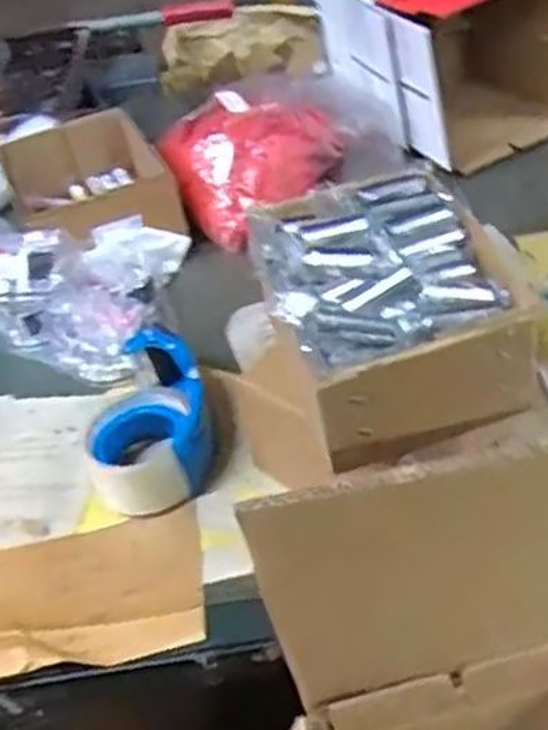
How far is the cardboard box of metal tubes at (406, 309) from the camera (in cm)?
58.3
